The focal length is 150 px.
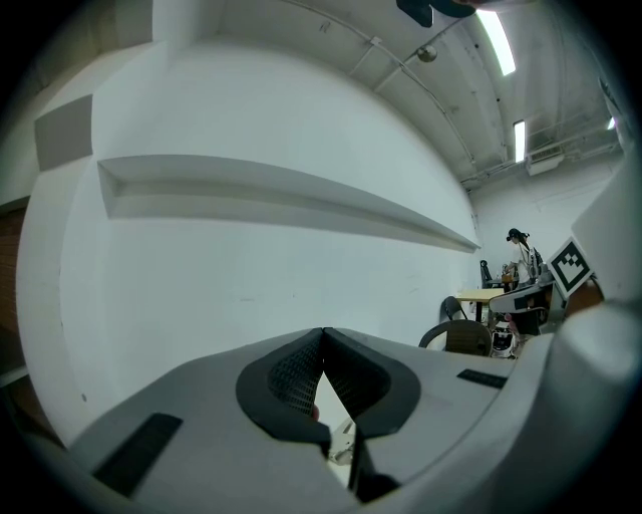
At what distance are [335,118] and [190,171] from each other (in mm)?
762

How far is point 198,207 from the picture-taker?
45.4cm

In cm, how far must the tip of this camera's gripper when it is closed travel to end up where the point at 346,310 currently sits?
63.6

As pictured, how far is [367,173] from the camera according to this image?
0.692 metres

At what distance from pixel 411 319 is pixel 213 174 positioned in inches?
55.15

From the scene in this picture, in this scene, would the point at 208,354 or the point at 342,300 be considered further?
the point at 342,300

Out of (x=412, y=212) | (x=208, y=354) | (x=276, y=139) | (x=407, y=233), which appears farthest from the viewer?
(x=407, y=233)

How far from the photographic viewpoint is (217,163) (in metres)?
0.390

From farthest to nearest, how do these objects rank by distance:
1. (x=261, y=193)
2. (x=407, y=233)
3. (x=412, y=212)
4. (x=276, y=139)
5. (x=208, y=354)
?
(x=407, y=233)
(x=412, y=212)
(x=261, y=193)
(x=276, y=139)
(x=208, y=354)

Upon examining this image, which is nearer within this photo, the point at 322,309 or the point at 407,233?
the point at 322,309

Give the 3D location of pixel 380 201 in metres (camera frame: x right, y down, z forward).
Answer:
(0.315, -0.293, 0.747)

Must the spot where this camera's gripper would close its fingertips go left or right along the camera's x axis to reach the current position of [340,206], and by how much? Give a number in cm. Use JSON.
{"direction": "right", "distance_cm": 9.4}

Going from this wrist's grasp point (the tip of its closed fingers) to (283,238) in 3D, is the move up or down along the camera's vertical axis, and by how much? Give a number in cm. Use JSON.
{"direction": "up", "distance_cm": 12.7}

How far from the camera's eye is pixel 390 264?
2.986ft

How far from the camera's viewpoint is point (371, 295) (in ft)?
2.601

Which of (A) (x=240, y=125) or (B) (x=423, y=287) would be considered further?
(B) (x=423, y=287)

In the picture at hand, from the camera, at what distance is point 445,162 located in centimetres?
206.5

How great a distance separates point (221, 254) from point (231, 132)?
0.439 metres

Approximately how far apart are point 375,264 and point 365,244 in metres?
0.132

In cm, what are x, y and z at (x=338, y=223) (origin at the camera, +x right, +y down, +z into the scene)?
(8.8, -16.8, 75.2)

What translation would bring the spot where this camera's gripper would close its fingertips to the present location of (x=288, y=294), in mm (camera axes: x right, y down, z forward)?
(-137, 97, 469)

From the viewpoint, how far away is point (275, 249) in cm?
58.1

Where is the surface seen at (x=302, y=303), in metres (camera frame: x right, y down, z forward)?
(-0.077, 0.193, 0.601)

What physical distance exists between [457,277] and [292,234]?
2.309 m

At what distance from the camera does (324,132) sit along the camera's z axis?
0.603 meters

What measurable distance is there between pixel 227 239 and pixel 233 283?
161 mm

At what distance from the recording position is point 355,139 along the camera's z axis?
710 mm
